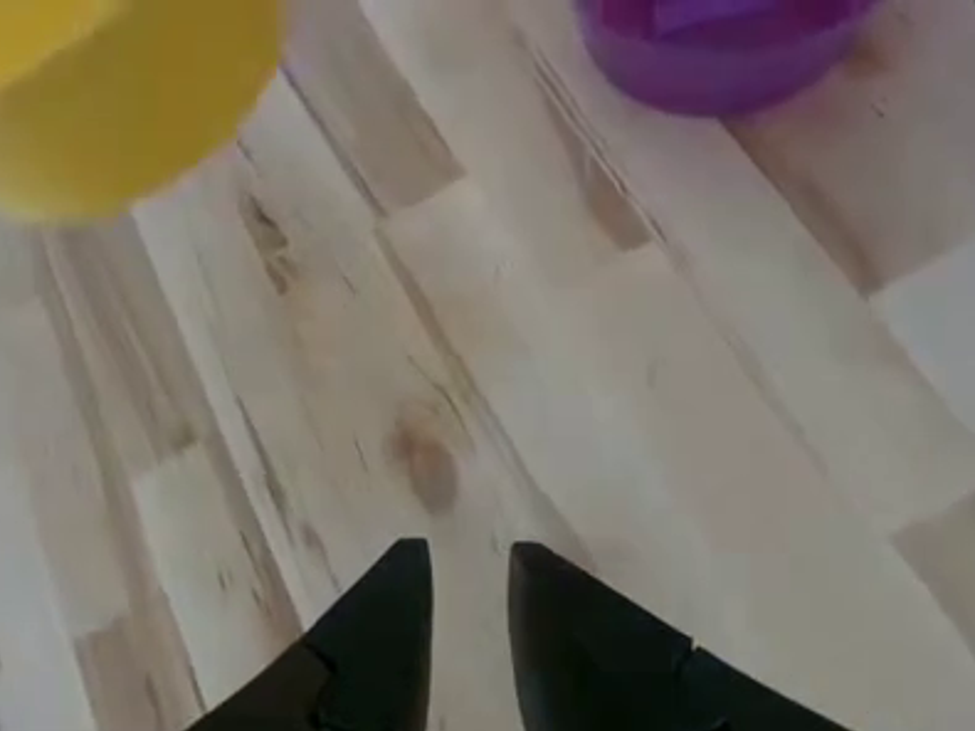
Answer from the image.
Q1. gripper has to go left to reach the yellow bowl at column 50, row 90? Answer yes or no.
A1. yes

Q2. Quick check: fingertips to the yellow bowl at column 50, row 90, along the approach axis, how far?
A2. 3.1 in

